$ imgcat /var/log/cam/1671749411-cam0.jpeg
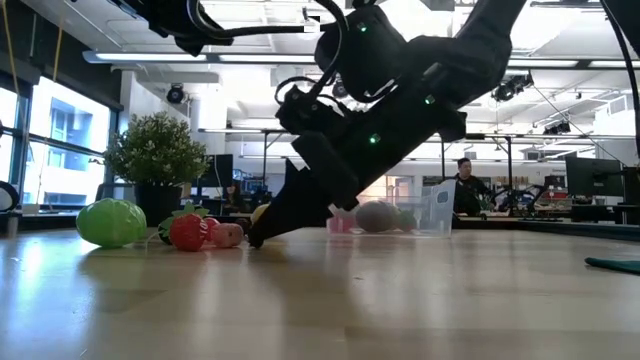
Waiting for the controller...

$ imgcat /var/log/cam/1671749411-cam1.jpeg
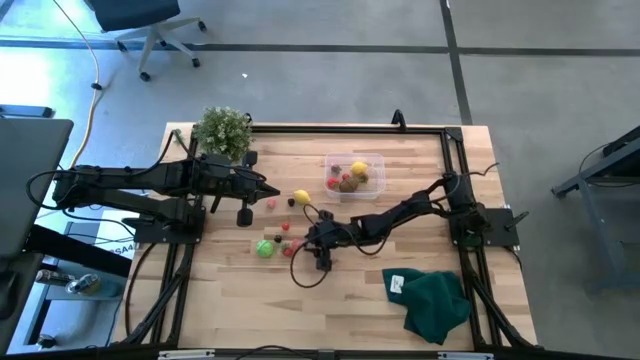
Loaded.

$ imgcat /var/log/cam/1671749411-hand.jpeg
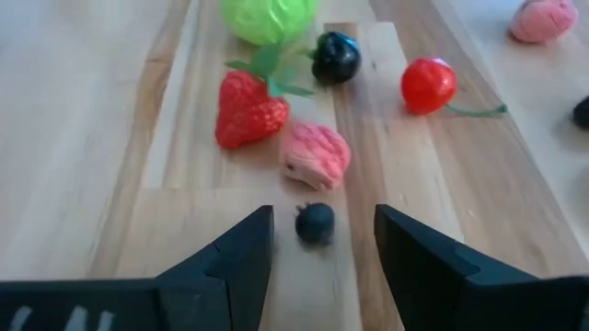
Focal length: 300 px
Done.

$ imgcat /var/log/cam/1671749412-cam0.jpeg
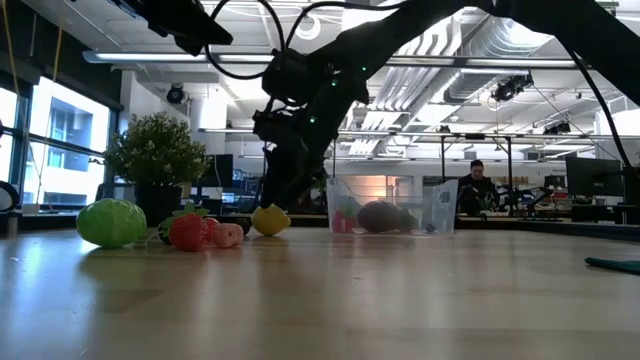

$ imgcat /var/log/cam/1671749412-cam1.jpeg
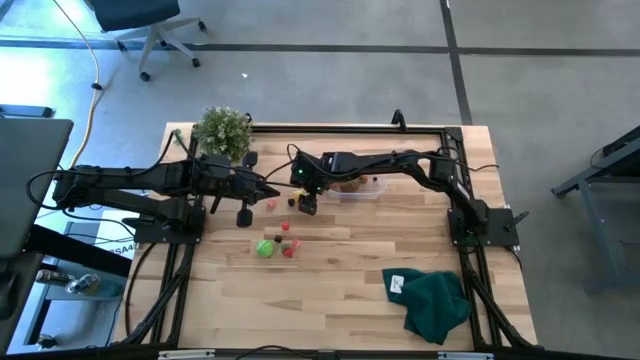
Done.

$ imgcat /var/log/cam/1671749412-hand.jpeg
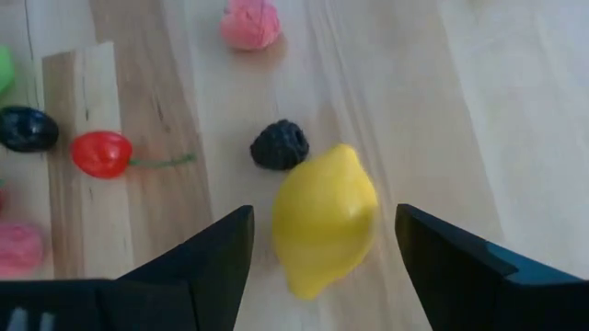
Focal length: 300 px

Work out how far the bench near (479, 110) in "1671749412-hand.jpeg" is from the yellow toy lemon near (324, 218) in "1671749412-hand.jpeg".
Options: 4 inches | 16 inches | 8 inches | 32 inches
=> 4 inches
